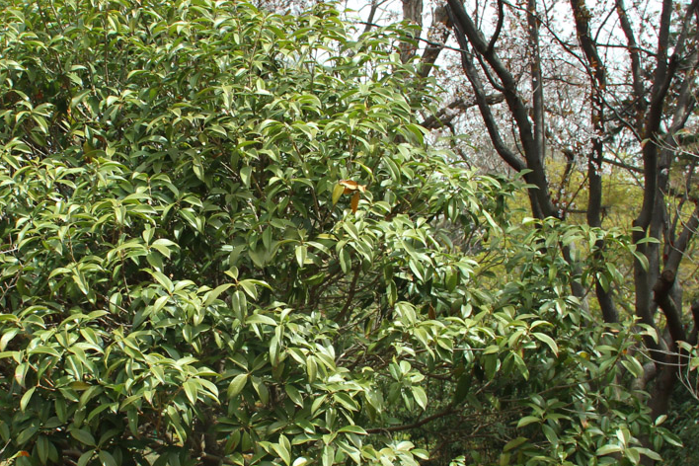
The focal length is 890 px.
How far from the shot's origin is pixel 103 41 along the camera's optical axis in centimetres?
363

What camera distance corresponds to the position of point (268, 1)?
686cm

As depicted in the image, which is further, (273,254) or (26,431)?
(273,254)

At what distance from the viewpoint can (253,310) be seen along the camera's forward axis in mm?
2939

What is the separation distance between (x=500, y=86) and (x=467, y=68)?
0.28 meters

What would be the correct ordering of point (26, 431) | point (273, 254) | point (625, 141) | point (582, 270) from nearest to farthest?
point (26, 431)
point (273, 254)
point (582, 270)
point (625, 141)

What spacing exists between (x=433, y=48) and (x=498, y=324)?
14.9ft

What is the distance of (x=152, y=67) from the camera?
3513mm

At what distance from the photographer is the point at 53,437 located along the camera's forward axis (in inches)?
113

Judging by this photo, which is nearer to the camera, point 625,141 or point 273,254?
point 273,254

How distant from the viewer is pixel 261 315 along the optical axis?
112 inches

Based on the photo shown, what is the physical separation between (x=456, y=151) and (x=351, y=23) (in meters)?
0.84

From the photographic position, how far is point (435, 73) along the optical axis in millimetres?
7655

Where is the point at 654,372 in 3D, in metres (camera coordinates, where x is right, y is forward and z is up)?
(1.83, 5.78, -0.87)

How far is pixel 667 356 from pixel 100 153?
158 inches

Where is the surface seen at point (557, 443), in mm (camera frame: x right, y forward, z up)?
(730, 3308, -758)

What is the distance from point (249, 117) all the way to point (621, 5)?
145 inches

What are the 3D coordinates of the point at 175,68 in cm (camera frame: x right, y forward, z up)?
(-69, 351, 65)

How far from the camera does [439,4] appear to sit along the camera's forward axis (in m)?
7.38

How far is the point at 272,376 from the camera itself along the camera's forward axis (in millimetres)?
2917

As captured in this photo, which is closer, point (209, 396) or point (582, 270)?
point (209, 396)

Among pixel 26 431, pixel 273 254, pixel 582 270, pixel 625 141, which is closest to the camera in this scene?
pixel 26 431

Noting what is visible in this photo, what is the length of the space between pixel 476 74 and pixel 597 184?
119 cm
